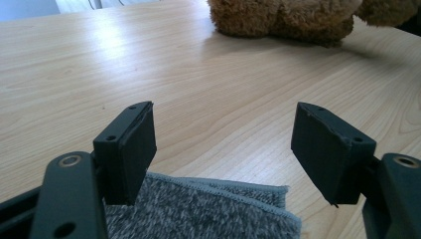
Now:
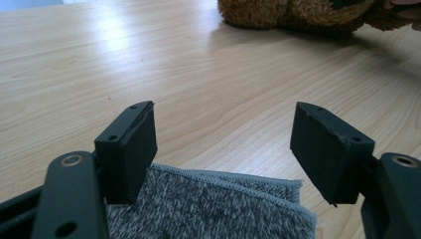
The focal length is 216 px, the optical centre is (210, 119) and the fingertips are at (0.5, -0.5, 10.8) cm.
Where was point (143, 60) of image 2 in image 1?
[137, 69]
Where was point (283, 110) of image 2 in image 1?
[273, 117]
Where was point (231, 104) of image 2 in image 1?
[223, 112]
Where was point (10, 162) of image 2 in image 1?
[5, 173]
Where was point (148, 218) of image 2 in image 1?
[140, 226]
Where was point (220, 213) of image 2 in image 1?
[210, 219]
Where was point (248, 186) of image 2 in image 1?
[237, 193]
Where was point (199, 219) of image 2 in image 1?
[189, 225]
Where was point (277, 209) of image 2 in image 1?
[264, 214]
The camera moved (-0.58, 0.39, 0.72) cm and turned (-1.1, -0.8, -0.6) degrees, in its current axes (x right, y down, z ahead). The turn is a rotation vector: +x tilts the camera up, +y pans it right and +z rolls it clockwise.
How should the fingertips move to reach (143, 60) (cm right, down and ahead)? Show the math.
Same point in image 1: (137, 69)
Lens distortion: small
Without the rotation = (137, 69) rotated by (1.1, 0.8, 0.6) degrees = (141, 64)
Shift in y = 64 - 60 = 4 px, too small to triangulate
Estimated depth ≈ 28.3 cm
Right of the camera = (x - centre x) * depth / focal length = (143 - 210) * 28.3 / 216 = -8.8 cm
Down from the camera = (y - centre y) * depth / focal length = (60 - 119) * 28.3 / 216 = -7.7 cm
Offset = (right, down, depth) - fingertips = (-8.8, -7.7, 28.3) - (0.5, -0.5, 10.8) = (-9.3, -7.2, 17.5) cm
Would closing now pinch that exact spot? no
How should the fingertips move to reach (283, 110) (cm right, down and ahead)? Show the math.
Same point in image 1: (273, 117)
Lens distortion: small
Without the rotation = (273, 117) rotated by (1.1, 0.8, 0.6) degrees = (276, 114)
Shift in x = 276 - 283 = -7 px, too small to triangulate
Estimated depth ≈ 23.7 cm
Right of the camera = (x - centre x) * depth / focal length = (283 - 210) * 23.7 / 216 = 8.0 cm
Down from the camera = (y - centre y) * depth / focal length = (110 - 119) * 23.7 / 216 = -1.0 cm
Offset = (right, down, depth) - fingertips = (8.0, -1.0, 23.7) - (0.5, -0.5, 10.8) = (7.5, -0.5, 12.9) cm
Would closing now pinch that exact spot? no
